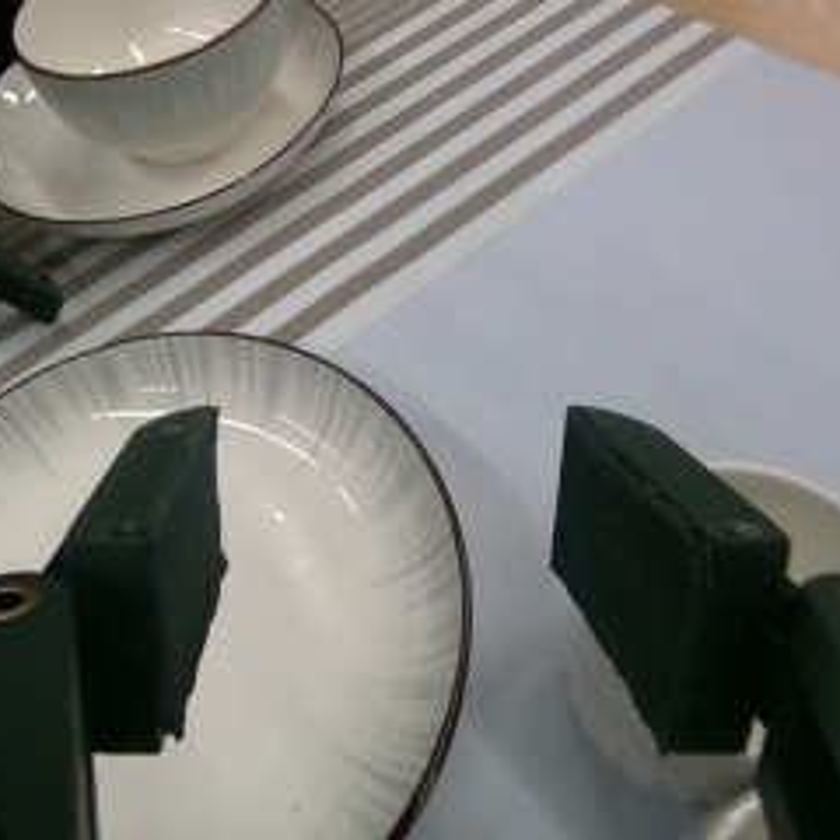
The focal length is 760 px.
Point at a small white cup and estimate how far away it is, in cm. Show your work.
Location: (152, 71)
Opposite edges: (33, 82), (271, 82)
Size in the image = 271 - 33 = 238 px
Actual size ≈ 9.4 cm
Distance = focal length * actual size / size in the image = 760 * 9.4 / 238 = 30.0 cm
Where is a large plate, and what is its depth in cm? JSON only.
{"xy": [306, 761], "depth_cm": 19.5}
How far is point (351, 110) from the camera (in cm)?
36.7
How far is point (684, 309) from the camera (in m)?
0.27
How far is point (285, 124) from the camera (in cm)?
35.4
